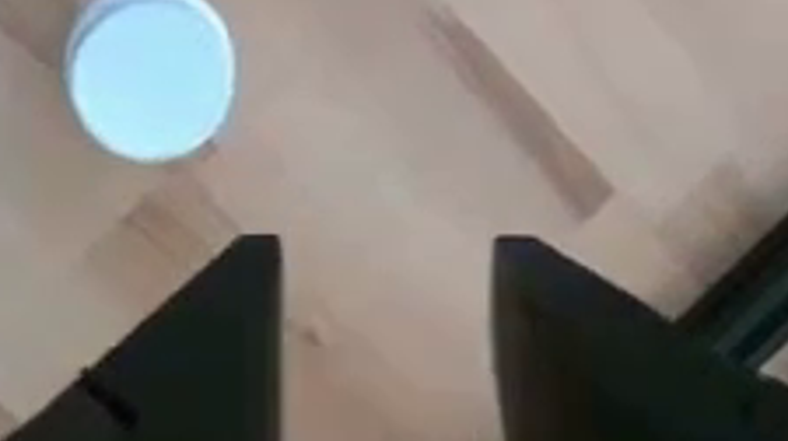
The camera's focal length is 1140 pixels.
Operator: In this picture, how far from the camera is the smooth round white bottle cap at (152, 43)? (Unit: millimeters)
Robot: 247
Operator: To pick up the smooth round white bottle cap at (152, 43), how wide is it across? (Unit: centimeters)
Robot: 3.9
